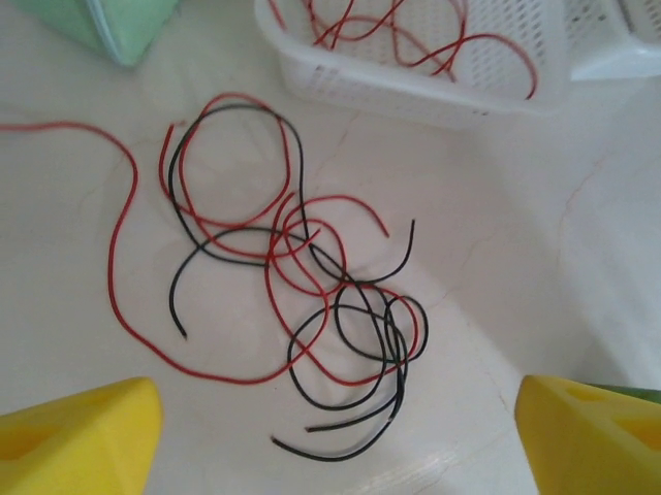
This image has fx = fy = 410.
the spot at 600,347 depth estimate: 41.5 centimeters
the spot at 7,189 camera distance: 29.7 centimeters
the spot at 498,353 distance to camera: 38.0 centimeters
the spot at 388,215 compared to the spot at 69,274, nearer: the spot at 69,274
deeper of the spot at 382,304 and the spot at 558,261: the spot at 558,261
